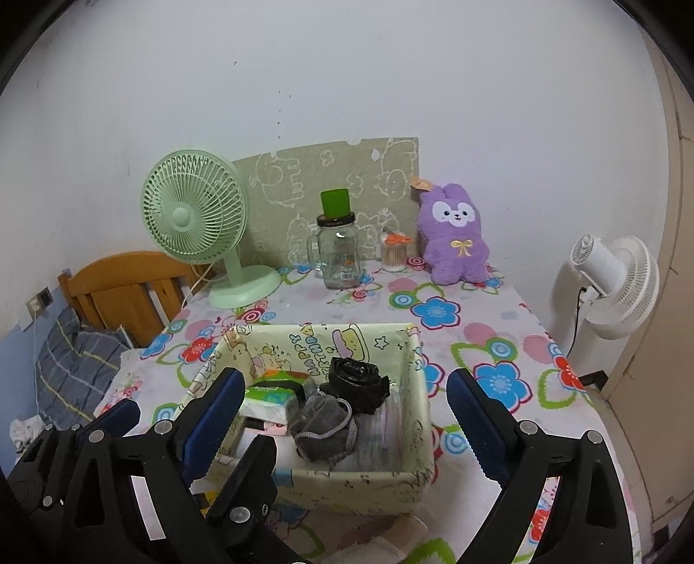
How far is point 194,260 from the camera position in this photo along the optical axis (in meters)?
0.44

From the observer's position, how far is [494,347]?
32.8 cm

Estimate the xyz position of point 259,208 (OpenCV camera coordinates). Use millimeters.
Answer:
(-204, -213, 592)

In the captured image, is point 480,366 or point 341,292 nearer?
point 480,366

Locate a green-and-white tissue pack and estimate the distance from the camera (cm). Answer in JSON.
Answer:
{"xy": [273, 397], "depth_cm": 22.3}

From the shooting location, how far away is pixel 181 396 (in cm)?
30.9

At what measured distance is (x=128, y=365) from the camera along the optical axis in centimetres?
52.4

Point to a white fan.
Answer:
(616, 282)

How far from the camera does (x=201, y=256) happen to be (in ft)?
1.42

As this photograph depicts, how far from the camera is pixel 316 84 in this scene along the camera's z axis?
437 millimetres

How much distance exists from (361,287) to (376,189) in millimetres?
227

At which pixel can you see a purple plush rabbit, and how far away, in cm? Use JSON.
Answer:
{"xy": [453, 234], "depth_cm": 47.0}

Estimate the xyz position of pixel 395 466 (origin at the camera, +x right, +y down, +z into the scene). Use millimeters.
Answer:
(45, 149, 198)

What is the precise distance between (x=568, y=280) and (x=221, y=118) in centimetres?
106.2

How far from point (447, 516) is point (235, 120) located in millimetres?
756

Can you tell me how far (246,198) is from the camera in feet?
1.31

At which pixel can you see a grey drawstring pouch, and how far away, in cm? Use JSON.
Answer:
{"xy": [323, 427], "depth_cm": 19.7}

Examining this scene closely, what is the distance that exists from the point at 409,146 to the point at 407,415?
527mm

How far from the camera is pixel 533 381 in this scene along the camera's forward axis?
26.3cm

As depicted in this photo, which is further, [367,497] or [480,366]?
[480,366]

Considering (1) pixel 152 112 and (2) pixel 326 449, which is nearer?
(2) pixel 326 449

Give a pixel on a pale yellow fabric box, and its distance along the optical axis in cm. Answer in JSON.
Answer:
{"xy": [416, 382], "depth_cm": 18.8}
